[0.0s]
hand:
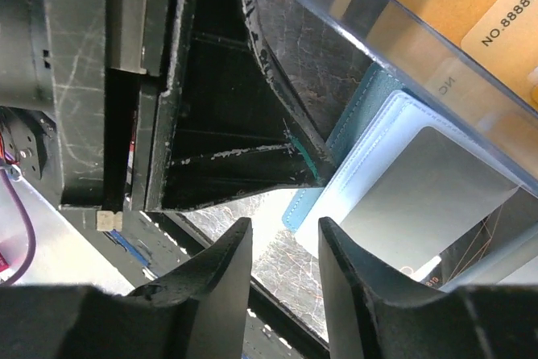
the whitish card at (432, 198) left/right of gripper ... right
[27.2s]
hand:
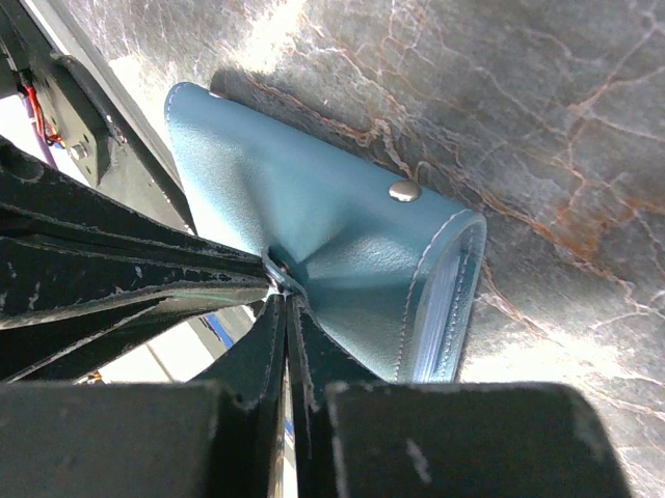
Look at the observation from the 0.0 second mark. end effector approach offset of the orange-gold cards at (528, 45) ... 0.02 m
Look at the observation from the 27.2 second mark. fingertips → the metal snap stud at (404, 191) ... 0.07 m
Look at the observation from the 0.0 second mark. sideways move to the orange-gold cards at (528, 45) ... right 0.08 m
